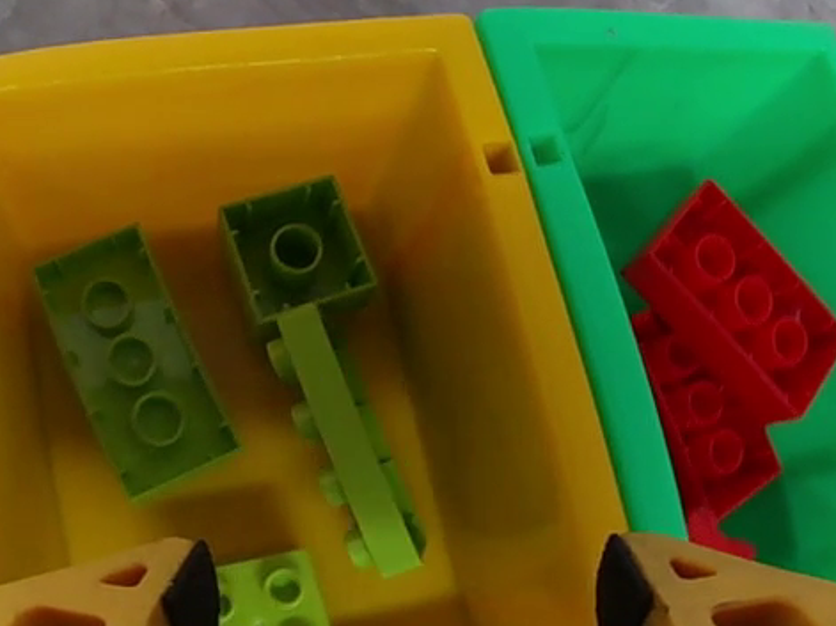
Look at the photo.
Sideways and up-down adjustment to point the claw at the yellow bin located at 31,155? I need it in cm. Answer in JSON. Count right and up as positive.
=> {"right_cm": -8.3, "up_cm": 2.8}
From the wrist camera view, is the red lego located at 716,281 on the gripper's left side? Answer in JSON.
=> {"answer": false}
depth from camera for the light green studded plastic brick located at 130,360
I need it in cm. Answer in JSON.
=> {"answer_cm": 16.8}
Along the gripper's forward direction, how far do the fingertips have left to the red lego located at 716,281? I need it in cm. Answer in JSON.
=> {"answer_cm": 9.4}
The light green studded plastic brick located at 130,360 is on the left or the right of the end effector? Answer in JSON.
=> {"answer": "left"}
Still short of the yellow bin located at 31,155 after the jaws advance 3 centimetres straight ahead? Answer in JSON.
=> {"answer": true}
